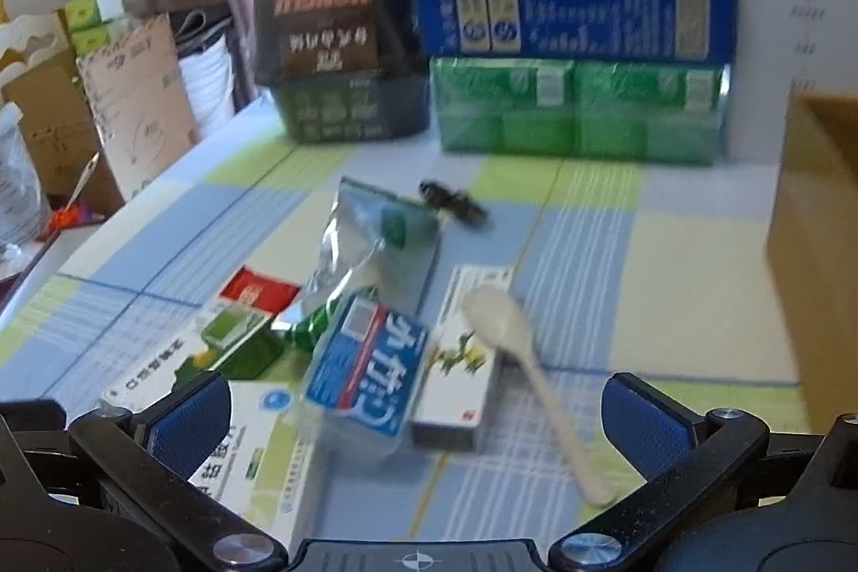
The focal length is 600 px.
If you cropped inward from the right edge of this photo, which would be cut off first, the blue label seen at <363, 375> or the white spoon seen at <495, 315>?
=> the white spoon
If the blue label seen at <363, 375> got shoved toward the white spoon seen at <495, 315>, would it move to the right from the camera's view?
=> yes
